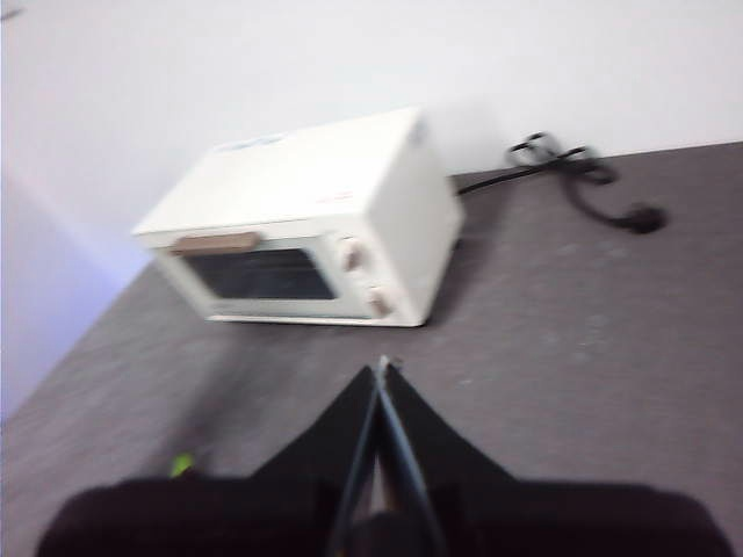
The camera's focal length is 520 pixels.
[INFO] breadth of the oven at x=307, y=221 (centimeters): 25.7
[INFO] the oven at x=307, y=221 maximum length (centimeters): 41.8
